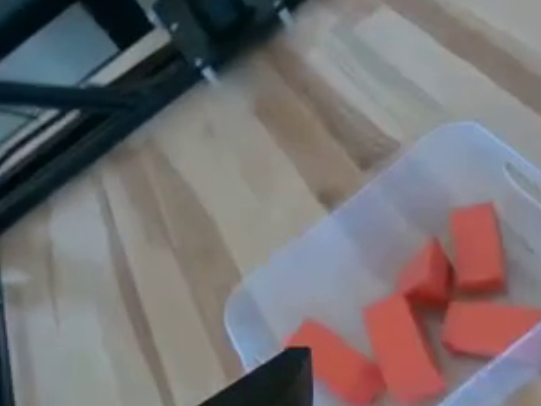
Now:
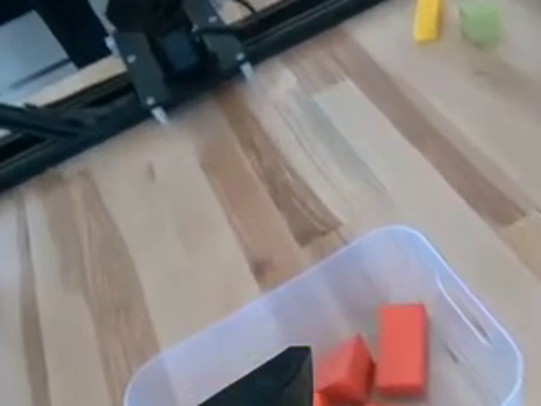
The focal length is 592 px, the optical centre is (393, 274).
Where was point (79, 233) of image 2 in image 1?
[154, 196]
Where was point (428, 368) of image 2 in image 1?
[504, 260]
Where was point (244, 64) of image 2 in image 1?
[282, 10]
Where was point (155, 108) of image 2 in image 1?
[204, 68]
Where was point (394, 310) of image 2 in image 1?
[463, 211]
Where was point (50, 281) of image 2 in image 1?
[136, 242]
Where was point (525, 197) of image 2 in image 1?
out of view
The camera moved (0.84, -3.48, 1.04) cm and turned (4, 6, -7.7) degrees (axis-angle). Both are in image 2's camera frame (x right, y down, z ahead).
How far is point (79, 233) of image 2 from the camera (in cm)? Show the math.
Same point in image 1: (154, 196)
Lens distortion: small
Corrected for the turn = (154, 196) rotated by (-4, -6, 7.7) degrees = (92, 198)
Parallax in y = 198 − 233 = -35 px
Pixels from centre = 198 − 274 = -76 px
Depth = (focal length × move down − pixels from centre × move ahead) ÷ parallax = (592 × (-3.48) − (-76) × 1.04) ÷ (-35) = (-2060.16 − (-79.04)) ÷ (-35) = -1981.12 ÷ (-35) = 56.6 cm
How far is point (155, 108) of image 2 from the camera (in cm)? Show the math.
Same point in image 1: (204, 68)
Lens distortion: small
Corrected for the turn = (204, 68) rotated by (-4, -6, 7.7) degrees = (166, 79)
Parallax in y = 79 − 108 = -29 px
Pixels from centre = 79 − 274 = -195 px
Depth = (focal length × move down − pixels from centre × move ahead) ÷ parallax = (592 × (-3.48) − (-195) × 1.04) ÷ (-29) = (-2060.16 − (-202.8)) ÷ (-29) = -1857.36 ÷ (-29) = 64.0 cm
